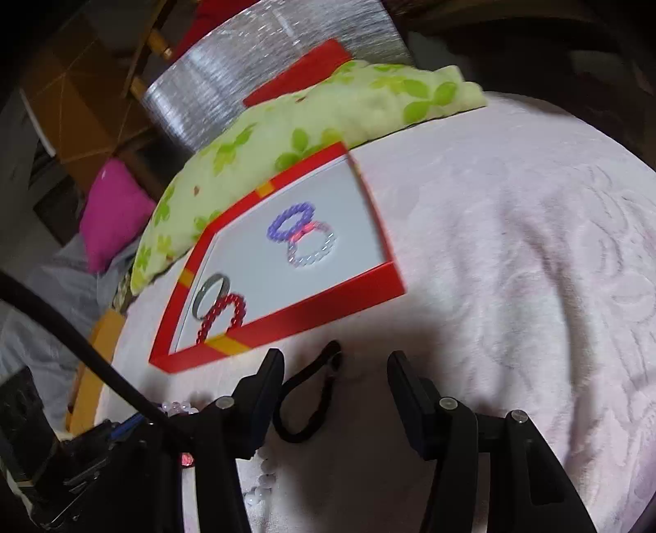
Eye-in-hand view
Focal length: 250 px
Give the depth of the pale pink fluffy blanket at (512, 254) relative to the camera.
5.2 inches from the camera.
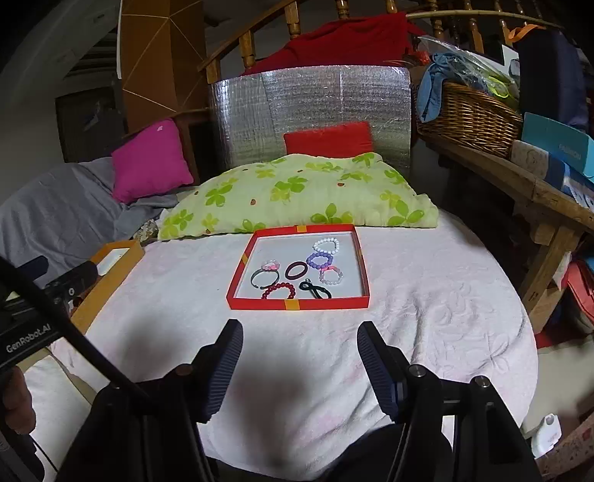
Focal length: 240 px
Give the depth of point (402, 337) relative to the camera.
13.3 inches from the camera.
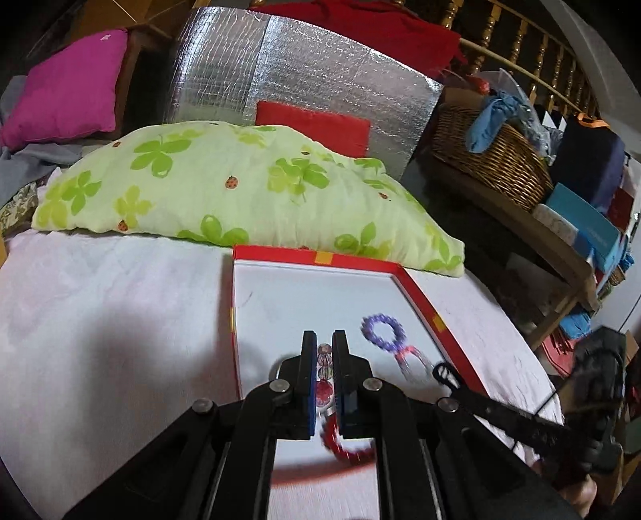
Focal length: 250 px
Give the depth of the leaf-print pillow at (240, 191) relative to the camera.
12.4 inches from the camera.
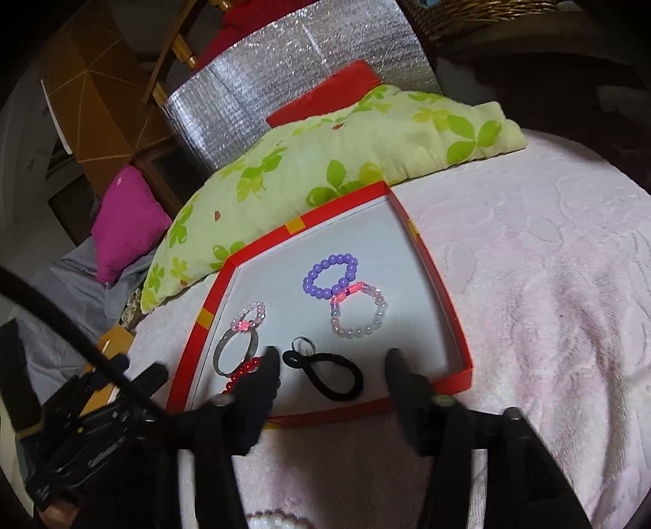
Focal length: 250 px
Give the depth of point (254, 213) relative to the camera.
15.0 inches from the camera.
